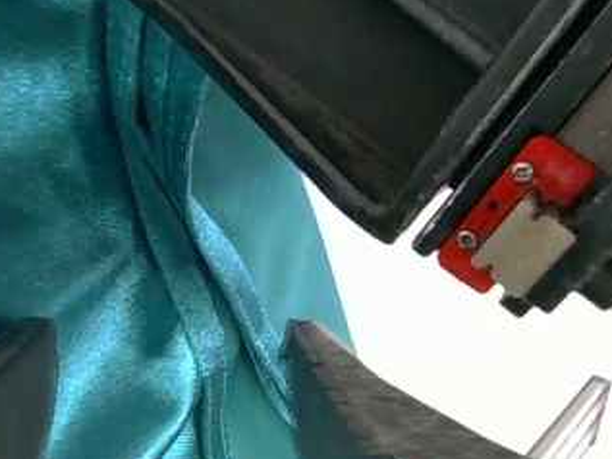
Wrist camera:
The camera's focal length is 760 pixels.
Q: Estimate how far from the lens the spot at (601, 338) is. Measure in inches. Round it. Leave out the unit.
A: 26
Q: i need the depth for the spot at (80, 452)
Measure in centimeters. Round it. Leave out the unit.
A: 17
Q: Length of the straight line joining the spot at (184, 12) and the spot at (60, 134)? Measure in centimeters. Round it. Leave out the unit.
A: 4
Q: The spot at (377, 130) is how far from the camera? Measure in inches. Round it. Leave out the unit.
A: 4
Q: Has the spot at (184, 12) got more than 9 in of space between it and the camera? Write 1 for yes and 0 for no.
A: 0
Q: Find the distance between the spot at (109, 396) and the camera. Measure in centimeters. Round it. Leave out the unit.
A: 17
